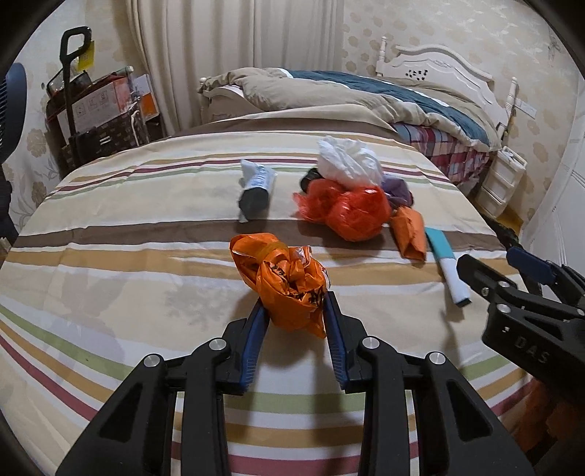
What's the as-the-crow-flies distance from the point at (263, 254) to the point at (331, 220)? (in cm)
7.8 cm.

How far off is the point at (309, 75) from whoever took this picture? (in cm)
93.5 cm.

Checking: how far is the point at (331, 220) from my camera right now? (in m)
0.169 m.

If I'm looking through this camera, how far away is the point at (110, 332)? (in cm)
11.4 cm.

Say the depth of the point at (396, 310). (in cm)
14.1 cm.

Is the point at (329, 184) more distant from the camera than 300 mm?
No.

